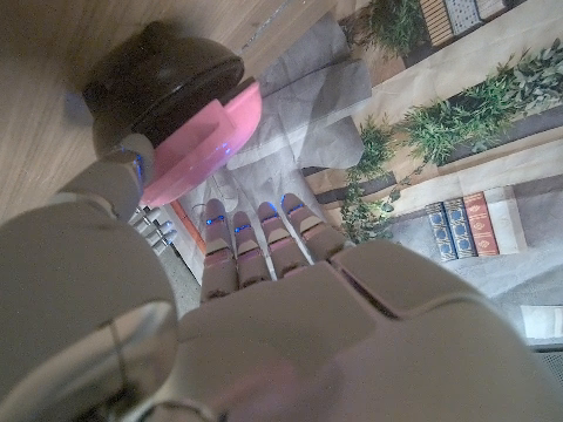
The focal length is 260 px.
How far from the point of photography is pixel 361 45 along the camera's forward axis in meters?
0.496

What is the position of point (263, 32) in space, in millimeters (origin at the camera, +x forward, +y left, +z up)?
(310, 23, 192)

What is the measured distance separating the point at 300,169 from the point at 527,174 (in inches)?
16.20

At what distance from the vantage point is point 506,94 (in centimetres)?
48.5

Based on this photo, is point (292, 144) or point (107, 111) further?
point (292, 144)

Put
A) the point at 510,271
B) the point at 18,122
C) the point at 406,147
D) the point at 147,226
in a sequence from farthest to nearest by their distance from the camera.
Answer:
the point at 510,271
the point at 406,147
the point at 147,226
the point at 18,122

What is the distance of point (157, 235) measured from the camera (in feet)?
1.317

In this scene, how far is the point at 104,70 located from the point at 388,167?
0.536 metres

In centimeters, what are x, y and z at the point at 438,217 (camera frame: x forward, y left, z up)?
(60.4, -32.4, -1.4)

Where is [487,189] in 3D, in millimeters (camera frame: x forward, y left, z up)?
(554, -381, 37)

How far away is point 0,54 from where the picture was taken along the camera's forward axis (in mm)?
85

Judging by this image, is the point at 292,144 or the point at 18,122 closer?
the point at 18,122

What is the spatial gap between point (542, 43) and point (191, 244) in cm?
89.8

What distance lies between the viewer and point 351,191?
631mm

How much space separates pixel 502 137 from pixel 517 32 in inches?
5.80

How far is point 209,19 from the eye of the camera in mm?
184

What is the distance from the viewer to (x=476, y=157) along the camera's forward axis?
1.761 feet

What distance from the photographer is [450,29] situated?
0.458 metres

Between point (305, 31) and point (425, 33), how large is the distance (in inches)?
7.71

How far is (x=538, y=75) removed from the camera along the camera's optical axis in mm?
464

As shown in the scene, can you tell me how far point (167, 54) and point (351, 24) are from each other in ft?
1.512

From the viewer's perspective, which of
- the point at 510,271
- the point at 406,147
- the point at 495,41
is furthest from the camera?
the point at 510,271

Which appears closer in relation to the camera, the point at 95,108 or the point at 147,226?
the point at 95,108
